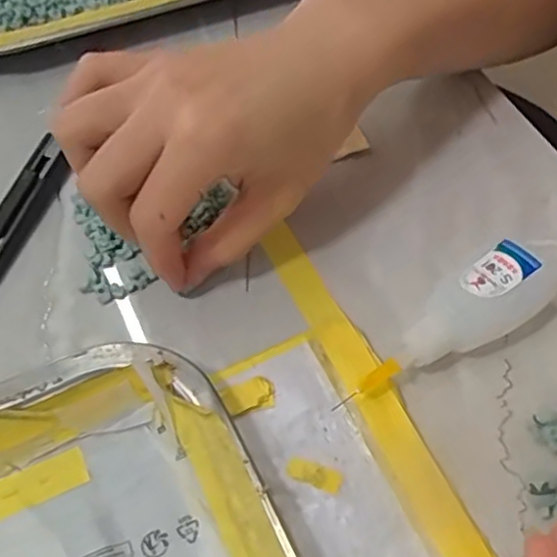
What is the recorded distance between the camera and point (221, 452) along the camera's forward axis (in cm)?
21.7

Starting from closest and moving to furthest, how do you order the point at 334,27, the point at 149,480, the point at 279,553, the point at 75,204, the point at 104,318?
the point at 279,553
the point at 149,480
the point at 334,27
the point at 104,318
the point at 75,204

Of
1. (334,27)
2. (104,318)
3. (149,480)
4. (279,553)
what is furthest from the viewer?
(104,318)

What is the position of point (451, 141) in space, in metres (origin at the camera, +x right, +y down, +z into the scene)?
(0.086, -0.066, 0.328)

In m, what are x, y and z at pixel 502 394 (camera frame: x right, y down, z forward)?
(0.087, 0.045, 0.245)

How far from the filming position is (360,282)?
0.283 m

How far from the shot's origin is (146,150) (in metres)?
0.240

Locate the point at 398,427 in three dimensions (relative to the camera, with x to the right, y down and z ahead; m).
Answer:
(0.045, 0.056, 0.238)

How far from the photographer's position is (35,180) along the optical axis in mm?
318

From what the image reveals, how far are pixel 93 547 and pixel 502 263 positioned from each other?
185 mm

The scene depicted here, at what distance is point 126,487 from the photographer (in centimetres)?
22.9

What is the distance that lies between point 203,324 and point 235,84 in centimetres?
9.7

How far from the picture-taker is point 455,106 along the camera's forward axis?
1.121 feet

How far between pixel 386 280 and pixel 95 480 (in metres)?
0.143

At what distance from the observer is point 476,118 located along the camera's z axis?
337 mm

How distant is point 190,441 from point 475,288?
0.401ft

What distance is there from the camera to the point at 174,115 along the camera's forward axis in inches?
9.12

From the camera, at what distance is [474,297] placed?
249mm

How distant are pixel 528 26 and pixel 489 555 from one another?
0.253 meters

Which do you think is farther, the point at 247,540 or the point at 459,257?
the point at 459,257

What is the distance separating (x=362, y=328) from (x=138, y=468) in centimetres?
10.4

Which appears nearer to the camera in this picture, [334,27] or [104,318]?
[334,27]
